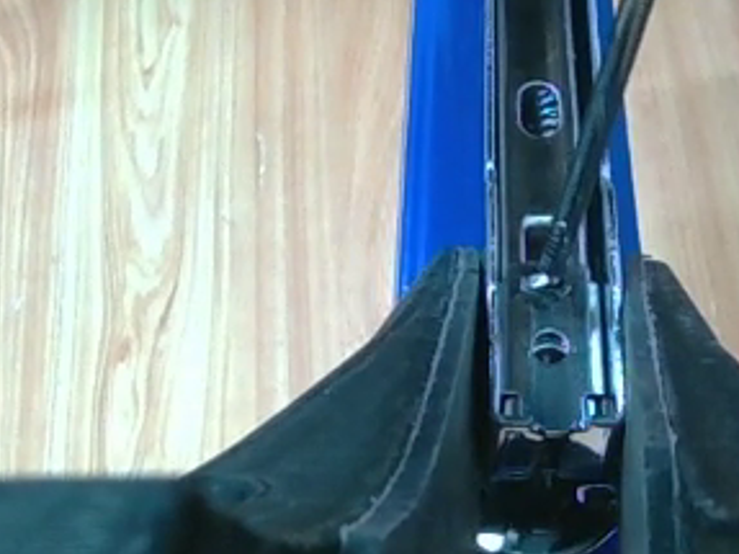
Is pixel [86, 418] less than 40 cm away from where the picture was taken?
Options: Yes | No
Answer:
Yes
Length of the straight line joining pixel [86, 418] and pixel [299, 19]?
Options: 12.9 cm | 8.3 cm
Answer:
12.9 cm
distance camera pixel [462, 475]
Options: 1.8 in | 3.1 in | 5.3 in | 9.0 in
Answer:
3.1 in
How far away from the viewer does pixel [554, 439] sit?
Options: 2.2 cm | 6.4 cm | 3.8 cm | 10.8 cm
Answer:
10.8 cm
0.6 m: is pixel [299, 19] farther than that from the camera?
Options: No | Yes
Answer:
No
